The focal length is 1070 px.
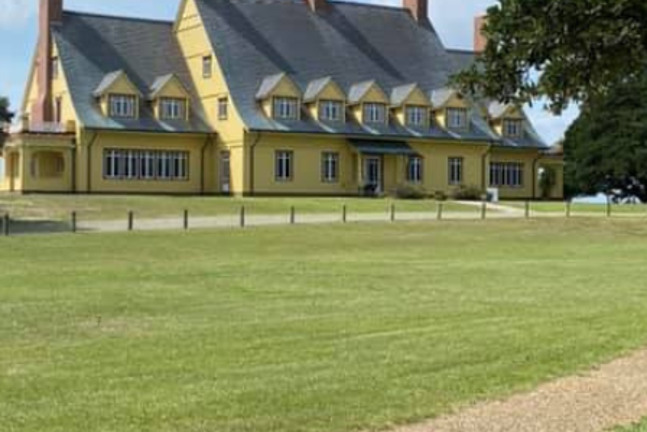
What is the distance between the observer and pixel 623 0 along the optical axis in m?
6.23

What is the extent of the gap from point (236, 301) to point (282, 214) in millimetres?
27333

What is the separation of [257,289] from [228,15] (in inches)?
1853

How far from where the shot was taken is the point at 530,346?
1118 cm

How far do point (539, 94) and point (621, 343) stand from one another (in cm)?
542

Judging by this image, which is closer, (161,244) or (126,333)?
(126,333)

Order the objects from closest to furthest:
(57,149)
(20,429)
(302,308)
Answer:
(20,429)
(302,308)
(57,149)

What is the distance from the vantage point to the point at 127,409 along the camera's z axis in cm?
824

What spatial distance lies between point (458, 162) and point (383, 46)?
356 inches

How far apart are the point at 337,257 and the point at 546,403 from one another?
686 inches

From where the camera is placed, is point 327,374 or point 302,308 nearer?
point 327,374

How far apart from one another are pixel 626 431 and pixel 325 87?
53.5 m

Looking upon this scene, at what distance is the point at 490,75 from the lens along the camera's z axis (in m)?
6.69

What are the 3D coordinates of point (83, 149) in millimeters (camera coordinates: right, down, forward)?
(-12652, -3505, 56408)

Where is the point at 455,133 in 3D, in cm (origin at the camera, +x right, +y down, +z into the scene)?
(800, -498, 6436)

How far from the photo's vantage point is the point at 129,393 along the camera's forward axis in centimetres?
889

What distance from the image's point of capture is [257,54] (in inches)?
2422

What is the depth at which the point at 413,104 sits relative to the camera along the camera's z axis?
2490 inches

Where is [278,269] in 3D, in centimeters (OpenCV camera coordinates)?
(-93, 109, 2185)

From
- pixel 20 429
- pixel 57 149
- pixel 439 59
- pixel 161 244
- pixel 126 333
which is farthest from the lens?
pixel 439 59

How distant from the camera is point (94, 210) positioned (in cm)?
4223

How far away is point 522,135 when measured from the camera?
224 ft

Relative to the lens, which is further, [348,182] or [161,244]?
[348,182]
